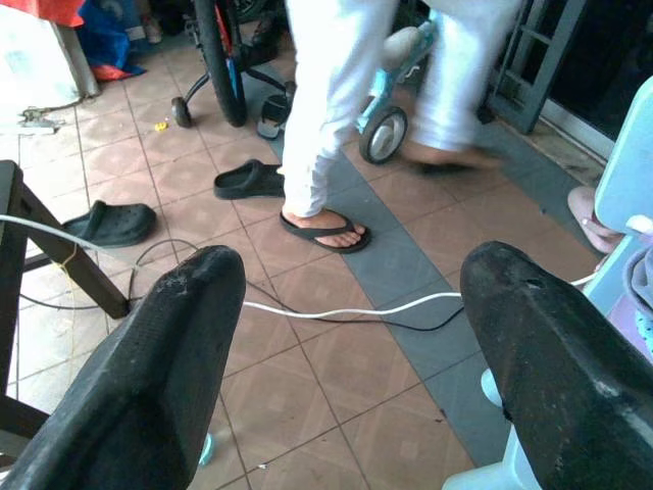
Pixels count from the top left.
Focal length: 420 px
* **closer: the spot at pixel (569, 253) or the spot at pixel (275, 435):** spot at pixel (275, 435)
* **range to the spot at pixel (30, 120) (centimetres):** 138.4
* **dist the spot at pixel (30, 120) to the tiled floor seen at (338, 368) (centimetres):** 133.4
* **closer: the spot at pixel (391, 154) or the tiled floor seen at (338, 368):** tiled floor seen at (338, 368)
